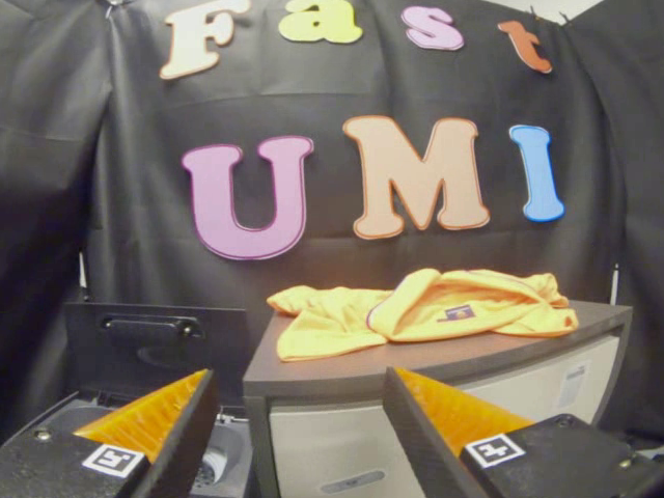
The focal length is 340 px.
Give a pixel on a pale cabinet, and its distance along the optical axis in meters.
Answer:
[356, 481], 0.224 meters

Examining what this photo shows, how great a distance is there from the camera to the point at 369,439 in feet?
0.726

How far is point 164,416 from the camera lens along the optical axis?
0.098 m

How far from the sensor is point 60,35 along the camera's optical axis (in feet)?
1.428

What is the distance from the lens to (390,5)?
73.4cm

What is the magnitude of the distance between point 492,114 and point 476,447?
898 mm

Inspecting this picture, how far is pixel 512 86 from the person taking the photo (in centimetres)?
76.6

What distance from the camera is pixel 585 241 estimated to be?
0.772m

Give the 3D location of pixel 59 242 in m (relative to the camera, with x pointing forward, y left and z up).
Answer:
(0.548, 0.569, 0.009)

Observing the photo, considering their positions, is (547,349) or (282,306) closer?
(547,349)

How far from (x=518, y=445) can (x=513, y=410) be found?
0.219 meters

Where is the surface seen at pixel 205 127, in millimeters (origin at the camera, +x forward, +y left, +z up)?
(700, 287, 323)

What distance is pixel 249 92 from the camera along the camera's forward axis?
69.7 centimetres

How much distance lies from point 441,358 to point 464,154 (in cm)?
62.8

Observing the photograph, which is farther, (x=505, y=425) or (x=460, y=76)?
(x=460, y=76)

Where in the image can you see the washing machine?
(221, 470)

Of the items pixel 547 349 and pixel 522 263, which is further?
pixel 522 263

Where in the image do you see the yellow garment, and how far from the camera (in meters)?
[424,310], 0.314 meters

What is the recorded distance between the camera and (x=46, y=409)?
0.420m

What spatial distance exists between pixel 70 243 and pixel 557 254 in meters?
1.184
